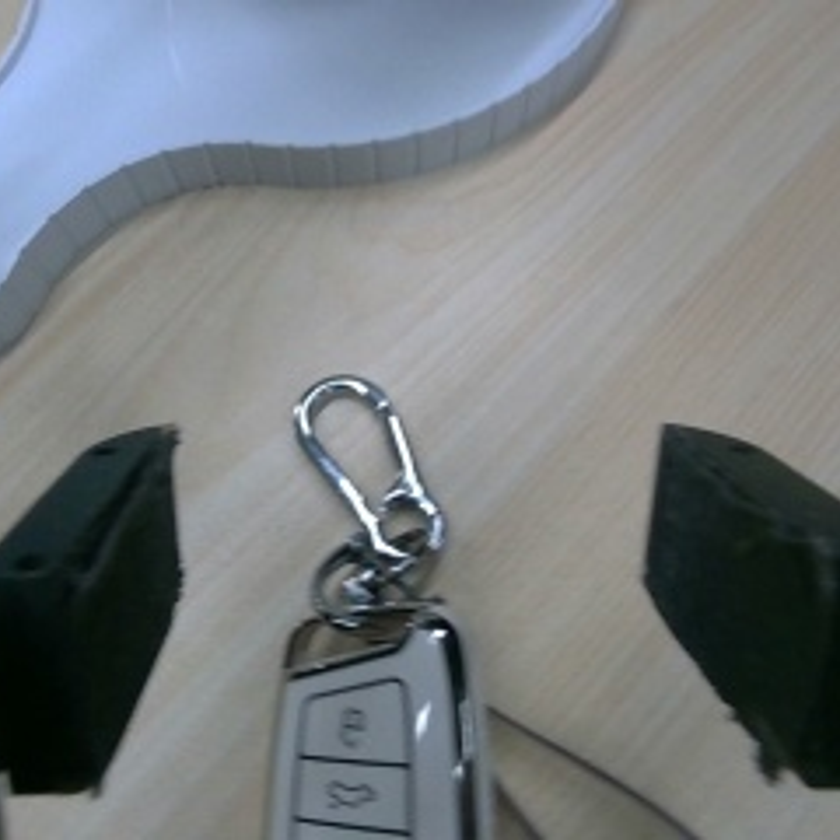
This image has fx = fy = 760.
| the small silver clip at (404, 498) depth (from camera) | 17 centimetres |
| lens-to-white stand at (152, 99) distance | 19 centimetres |
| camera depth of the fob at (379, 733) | 13 centimetres |
